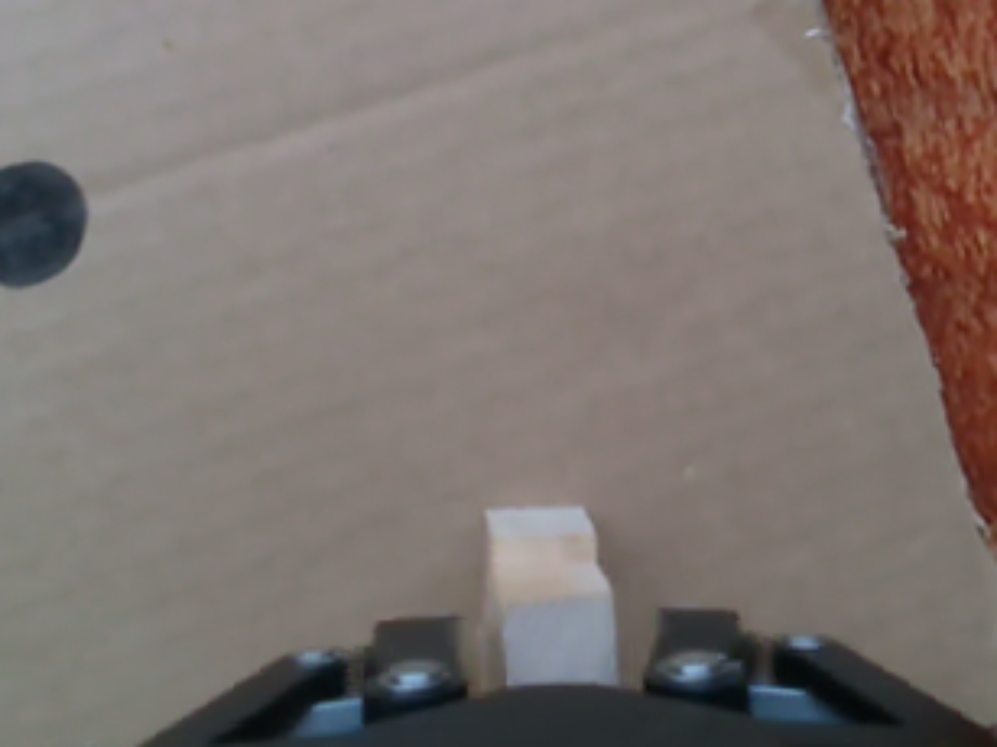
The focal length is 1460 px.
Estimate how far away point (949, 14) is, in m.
0.301
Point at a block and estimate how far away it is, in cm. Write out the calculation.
Location: (547, 595)
Edges: (485, 597), (612, 597)
Apparent size = 612 − 485 = 127 px
Physical size ≈ 2.3 cm
Depth = focal length × physical size / apparent size = 1460 × 2.3 / 127 = 26.4 cm
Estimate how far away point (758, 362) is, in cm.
29.4
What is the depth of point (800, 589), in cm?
30.0
